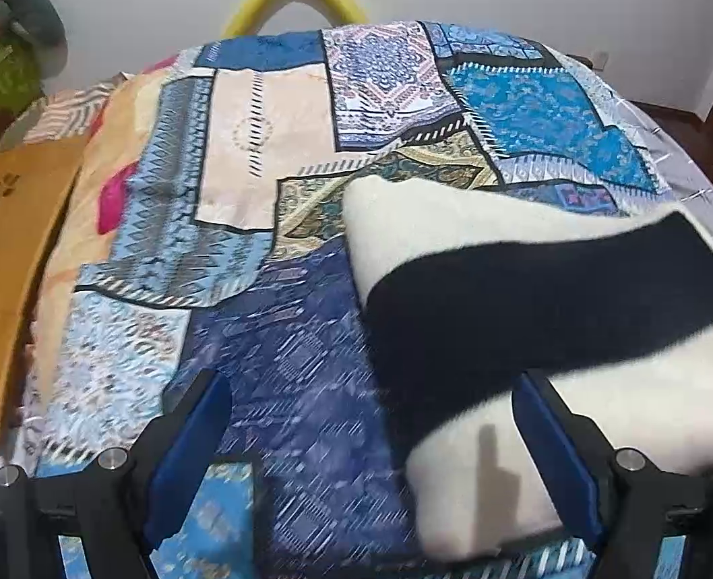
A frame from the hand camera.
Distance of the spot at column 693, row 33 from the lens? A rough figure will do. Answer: 119 centimetres
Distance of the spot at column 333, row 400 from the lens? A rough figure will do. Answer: 24 centimetres
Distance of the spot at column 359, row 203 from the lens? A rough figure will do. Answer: 28 centimetres
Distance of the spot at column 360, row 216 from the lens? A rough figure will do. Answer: 27 centimetres
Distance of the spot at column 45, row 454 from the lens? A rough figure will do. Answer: 22 centimetres
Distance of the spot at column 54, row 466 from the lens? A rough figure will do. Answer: 22 centimetres
